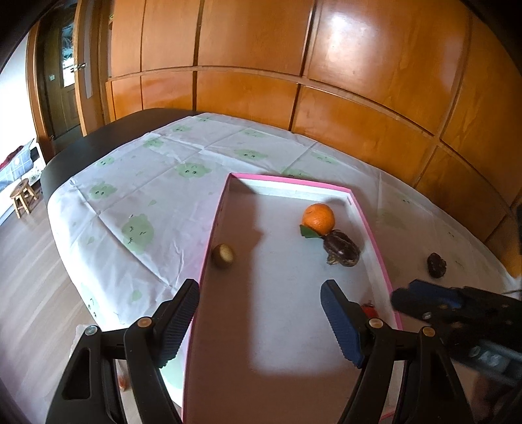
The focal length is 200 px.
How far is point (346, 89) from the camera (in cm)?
37.5
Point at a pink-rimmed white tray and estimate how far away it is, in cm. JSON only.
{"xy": [212, 235], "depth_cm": 19.8}
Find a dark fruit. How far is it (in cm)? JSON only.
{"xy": [341, 252], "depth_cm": 19.4}
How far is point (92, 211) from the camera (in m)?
0.228
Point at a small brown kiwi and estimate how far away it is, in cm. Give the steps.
Position in the image: (223, 256)
Edge pixels: (214, 247), (229, 265)
Size in pixels = sqrt((229 - 214)^2 + (265 - 247)^2) = 23 px
Real size ≈ 2.2 cm
Depth = focal length * real size / size in pixels = 200 * 2.2 / 23 = 19.1 cm
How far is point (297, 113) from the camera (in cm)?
48.3
